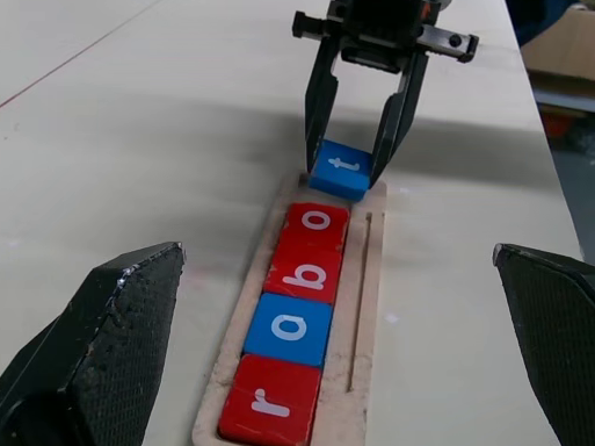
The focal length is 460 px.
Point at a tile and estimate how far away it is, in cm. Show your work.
Pixel: (270, 403)
Edge pixels: (229, 394), (313, 413)
Size in pixels = sqrt((313 - 229)^2 + (413 - 394)^2) = 86 px
Physical size: about 3.2 cm
Distance = focal length * physical size / size in pixels = 460 * 3.2 / 86 = 17.1 cm
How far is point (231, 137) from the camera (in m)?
0.308
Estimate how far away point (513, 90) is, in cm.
39.6
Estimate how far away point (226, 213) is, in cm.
25.5
